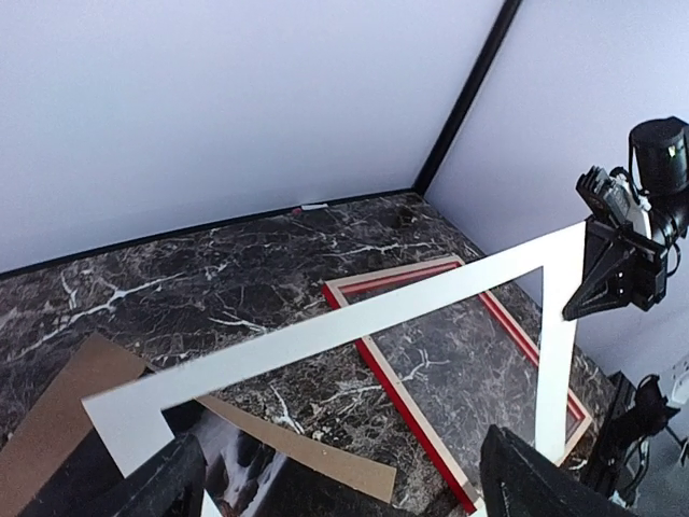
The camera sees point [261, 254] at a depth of 590mm.
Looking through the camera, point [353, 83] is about 609mm away.
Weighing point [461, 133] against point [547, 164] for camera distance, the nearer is point [547, 164].
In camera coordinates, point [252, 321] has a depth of 490mm.
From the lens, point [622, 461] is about 463mm away.
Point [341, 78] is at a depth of 585mm.
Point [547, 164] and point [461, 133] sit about 247mm from each other.
